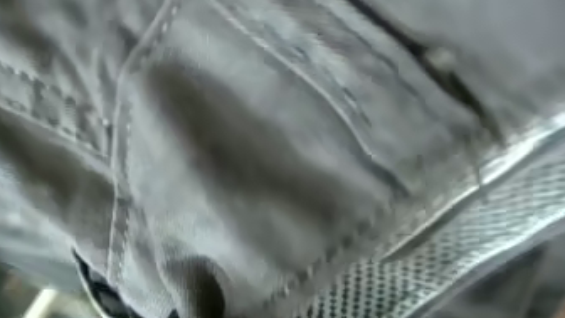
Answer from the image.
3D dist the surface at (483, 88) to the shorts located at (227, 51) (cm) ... 6
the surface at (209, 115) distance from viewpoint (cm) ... 14
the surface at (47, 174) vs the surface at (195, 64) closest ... surface at (195, 64)
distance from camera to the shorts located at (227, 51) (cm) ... 13
